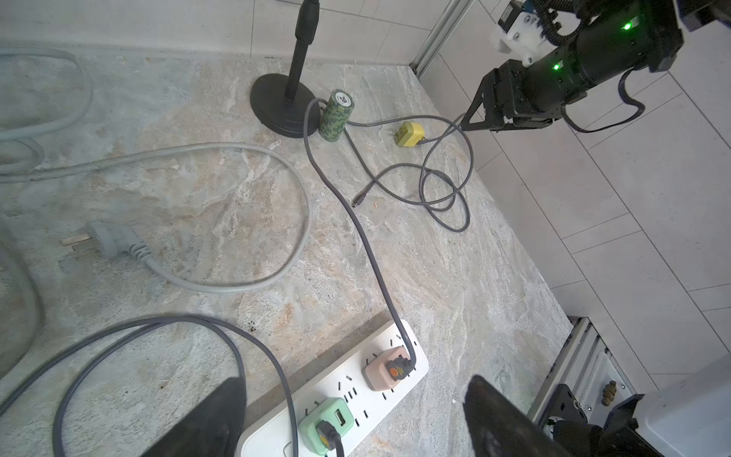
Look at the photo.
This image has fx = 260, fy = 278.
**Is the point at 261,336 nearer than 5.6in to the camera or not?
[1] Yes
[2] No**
2

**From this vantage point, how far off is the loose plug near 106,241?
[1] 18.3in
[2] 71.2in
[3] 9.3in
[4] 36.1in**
3

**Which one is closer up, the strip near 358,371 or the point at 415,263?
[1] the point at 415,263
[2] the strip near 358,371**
2

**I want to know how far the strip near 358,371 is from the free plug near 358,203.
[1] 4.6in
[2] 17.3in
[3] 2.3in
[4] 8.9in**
4

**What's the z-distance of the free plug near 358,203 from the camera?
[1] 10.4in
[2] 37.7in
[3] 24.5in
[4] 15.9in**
4

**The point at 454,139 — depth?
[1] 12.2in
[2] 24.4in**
2

